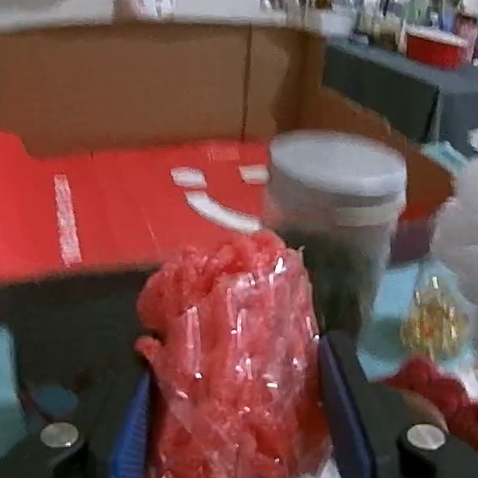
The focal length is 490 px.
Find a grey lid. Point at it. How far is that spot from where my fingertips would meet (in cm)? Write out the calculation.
Where the fingertips would meet: pixel (239, 347), depth ≈ 13.1 cm
Grey lid: pixel (353, 167), depth ≈ 19.2 cm
Forward = object depth - fingertip depth = 19.2 - 13.1 = 6.1 cm
Right of the fingertips ≈ 4.5 cm
Down from the fingertips ≈ -5.5 cm
Straight-line distance = √(forward² + right² + down²) = √(6.1² + 4.5² + (-5.5)²) = 9.4 cm
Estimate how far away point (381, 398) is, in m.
0.095
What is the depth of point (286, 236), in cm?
19.1
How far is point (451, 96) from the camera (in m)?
0.865
